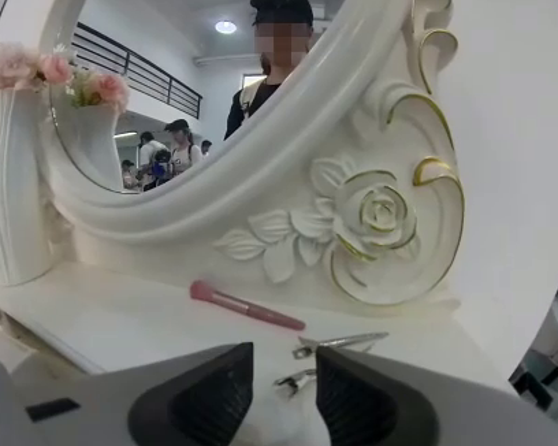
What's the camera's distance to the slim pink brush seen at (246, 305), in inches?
Its depth is about 6.8 in.
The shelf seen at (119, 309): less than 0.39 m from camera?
yes
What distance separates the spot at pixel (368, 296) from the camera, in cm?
That's 16.5 cm.
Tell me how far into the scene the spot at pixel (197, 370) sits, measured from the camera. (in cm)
Close to 6.3 cm.
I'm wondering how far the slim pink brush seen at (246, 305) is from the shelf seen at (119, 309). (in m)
That's roughly 0.123 m.
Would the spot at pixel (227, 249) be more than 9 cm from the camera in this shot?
yes
